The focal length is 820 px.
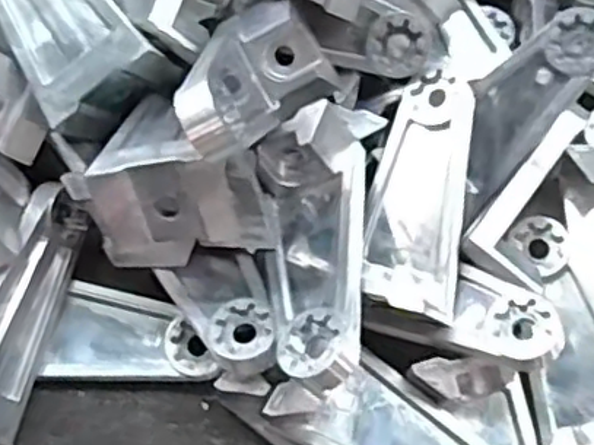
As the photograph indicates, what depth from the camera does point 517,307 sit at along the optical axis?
0.285m

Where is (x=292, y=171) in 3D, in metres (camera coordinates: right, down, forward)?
(-0.002, -0.019, 0.304)

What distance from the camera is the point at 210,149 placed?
0.238m

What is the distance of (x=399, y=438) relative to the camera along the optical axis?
293 millimetres

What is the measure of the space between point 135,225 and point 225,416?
84 mm

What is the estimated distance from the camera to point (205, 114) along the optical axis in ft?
0.759

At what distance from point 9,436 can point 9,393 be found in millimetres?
15

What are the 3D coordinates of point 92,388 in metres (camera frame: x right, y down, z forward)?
(-0.077, 0.062, 0.311)

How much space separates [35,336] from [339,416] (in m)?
0.114

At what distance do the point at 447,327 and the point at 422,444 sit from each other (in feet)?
0.137

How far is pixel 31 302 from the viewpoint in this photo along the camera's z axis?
0.972 feet

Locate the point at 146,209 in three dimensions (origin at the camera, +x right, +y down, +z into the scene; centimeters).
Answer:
(-4.9, -0.5, 26.4)

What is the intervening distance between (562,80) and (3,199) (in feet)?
0.702

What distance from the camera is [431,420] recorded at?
296mm

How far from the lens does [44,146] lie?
0.970 ft

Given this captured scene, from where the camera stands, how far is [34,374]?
0.298m

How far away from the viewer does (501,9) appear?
0.366 meters
